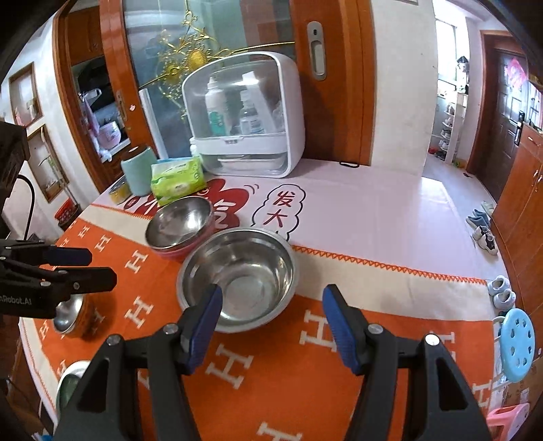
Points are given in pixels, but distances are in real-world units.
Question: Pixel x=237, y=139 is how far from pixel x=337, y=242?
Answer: Approx. 292 mm

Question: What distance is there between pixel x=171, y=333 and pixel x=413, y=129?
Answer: Approx. 575 mm

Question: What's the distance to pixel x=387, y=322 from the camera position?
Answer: Approx. 214 mm

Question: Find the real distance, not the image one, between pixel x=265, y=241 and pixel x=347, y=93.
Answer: Approx. 401 mm

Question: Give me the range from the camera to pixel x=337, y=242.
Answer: Approx. 319 mm

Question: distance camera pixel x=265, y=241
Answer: Approx. 280 mm

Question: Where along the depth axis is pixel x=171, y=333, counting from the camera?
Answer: Approx. 70 mm

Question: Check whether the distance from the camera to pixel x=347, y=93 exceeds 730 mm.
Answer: No

